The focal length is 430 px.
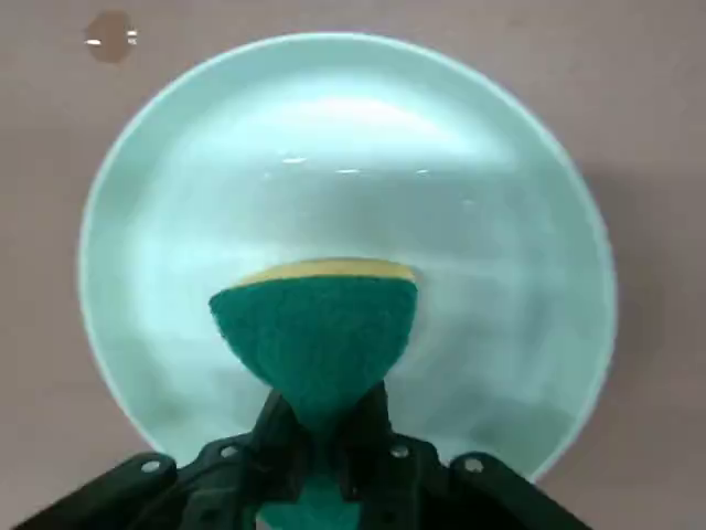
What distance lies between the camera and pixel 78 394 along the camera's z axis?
0.194 metres

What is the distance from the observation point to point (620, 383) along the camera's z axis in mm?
155

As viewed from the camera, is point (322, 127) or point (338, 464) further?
point (322, 127)

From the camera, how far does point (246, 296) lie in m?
0.123

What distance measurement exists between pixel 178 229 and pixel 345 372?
87mm

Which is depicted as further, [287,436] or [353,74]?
[353,74]

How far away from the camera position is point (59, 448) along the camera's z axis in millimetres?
205

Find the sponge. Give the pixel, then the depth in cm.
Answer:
[314, 331], 12.1 cm

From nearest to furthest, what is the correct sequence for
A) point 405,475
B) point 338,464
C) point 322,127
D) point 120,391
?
point 405,475 < point 338,464 < point 322,127 < point 120,391

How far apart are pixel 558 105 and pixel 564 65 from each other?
0.45 inches

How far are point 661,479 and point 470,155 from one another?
0.145 m

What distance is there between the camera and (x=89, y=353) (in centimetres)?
18.6

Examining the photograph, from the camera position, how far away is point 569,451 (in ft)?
0.543

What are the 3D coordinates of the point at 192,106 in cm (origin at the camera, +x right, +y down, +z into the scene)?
(-5.3, -5.3, 13.8)

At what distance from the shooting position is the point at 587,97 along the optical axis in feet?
0.430

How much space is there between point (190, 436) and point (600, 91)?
19.6 cm

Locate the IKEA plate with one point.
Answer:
(507, 221)

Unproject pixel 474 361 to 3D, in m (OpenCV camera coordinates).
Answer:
(0.044, 0.034, 0.157)

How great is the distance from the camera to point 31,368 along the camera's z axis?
19.4cm
